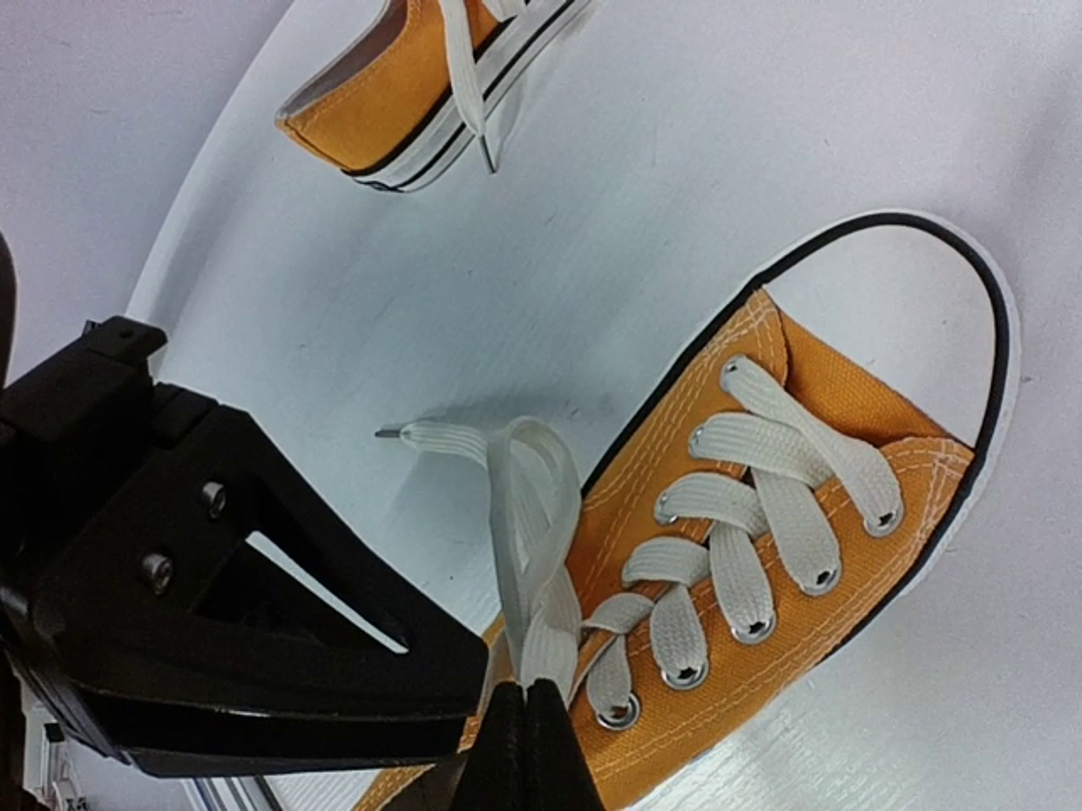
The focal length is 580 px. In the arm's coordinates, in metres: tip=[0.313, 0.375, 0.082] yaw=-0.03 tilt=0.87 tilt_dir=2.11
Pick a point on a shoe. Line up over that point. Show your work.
Shoe: pixel (805, 460)
Spot straight below the gripper: (599, 673)
Gap right in the picture ≈ 0.043 m
Gap up in the picture ≈ 0.043 m
Picture right, in the arm's axes = (cos(yaw), sin(yaw)) = (cos(-0.03), sin(-0.03)) = (1.000, -0.030)
Picture up, in the arm's axes = (-sin(yaw), cos(yaw)) = (0.030, 1.000)
Move = gap right * picture right + gap up * picture up = 0.043 * (1.000, -0.030) + 0.043 * (0.030, 1.000) = (0.044, 0.042) m
Goal = tip + move = (0.313, 0.375) + (0.044, 0.042) = (0.357, 0.417) m
Length of the move = sqrt(0.044^2 + 0.042^2) = 0.061 m
Lined up to begin with (within 0.02 m)? 0.061 >= 0.02, so no
